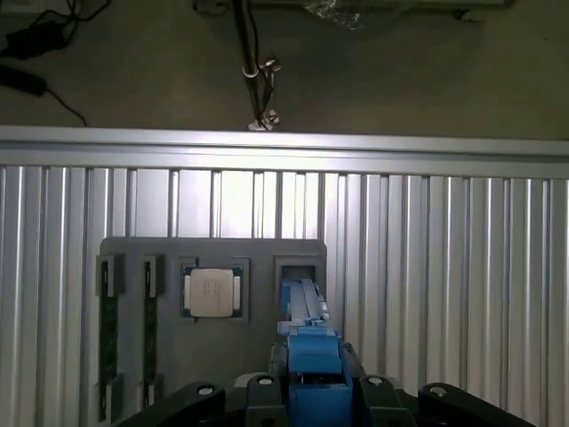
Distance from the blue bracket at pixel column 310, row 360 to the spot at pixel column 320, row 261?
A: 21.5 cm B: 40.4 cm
A
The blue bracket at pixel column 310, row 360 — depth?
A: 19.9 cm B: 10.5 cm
B
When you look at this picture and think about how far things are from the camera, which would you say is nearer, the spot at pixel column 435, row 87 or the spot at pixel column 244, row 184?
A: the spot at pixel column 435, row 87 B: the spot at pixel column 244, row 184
B
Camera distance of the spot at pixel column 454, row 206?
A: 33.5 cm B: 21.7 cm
A
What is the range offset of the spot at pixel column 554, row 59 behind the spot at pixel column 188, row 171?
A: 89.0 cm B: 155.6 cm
A
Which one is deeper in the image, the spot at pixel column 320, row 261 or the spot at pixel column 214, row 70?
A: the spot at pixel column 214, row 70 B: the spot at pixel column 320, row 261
A
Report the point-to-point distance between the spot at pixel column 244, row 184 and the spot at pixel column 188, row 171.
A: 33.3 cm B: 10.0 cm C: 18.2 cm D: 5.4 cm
D
